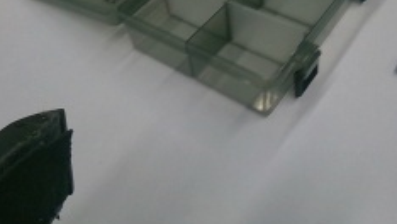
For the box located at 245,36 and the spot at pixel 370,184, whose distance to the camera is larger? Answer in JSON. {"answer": "box located at 245,36"}
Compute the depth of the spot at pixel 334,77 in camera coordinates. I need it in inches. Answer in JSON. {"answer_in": 10.4}
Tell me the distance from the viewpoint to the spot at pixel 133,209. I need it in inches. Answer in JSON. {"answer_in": 8.9}
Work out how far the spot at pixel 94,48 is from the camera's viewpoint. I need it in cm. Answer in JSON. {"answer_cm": 30.9}
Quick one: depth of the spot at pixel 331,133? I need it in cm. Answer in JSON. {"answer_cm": 23.9}
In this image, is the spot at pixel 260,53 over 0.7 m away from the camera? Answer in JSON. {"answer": false}
